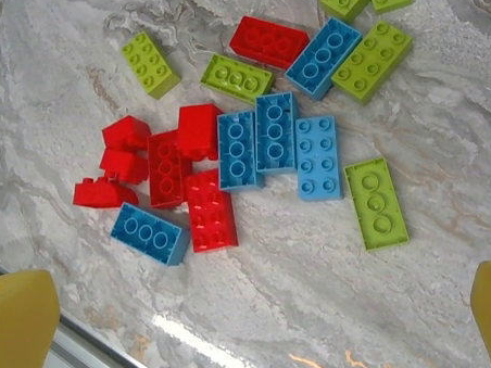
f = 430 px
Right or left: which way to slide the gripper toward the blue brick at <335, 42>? Right
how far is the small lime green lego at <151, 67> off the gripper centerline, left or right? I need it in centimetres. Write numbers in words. Left: ten centimetres
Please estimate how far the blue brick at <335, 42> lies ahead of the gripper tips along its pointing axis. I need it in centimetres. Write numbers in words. Twenty-eight centimetres
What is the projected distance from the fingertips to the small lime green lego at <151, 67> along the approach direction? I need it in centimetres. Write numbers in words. Thirty-two centimetres
